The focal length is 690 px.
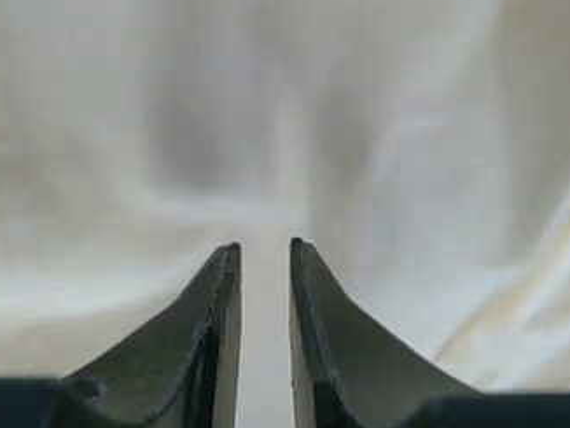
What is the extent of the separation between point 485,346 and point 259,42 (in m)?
0.121

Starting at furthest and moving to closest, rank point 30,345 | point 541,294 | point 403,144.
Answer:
point 541,294
point 30,345
point 403,144

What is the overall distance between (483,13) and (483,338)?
10.4 centimetres

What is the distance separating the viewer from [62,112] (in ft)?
0.469

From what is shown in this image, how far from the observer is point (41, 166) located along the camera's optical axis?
0.486ft

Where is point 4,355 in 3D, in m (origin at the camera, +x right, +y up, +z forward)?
(-0.074, -0.037, 0.180)

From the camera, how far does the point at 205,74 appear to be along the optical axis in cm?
14.4

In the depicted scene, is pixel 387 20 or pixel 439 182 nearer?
pixel 387 20

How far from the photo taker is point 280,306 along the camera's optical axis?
7.48 inches

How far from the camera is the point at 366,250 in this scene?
0.170 meters

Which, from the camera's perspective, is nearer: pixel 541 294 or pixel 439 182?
pixel 439 182

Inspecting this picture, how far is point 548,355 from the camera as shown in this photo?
0.724 ft

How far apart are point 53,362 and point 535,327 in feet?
0.456

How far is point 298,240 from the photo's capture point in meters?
0.158

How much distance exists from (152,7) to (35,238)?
60 millimetres

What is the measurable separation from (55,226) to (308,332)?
8.1 cm

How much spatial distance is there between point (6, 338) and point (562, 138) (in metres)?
0.143

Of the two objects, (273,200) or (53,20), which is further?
(273,200)

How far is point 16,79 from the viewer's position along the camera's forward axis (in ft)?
0.449

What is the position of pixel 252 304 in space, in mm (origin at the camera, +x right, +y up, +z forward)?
(-9, -24, 188)

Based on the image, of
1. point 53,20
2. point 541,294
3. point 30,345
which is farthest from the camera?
point 541,294

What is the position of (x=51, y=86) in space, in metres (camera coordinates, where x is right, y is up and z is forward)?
(-0.048, 0.026, 0.139)

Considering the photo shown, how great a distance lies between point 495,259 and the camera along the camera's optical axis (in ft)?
0.550
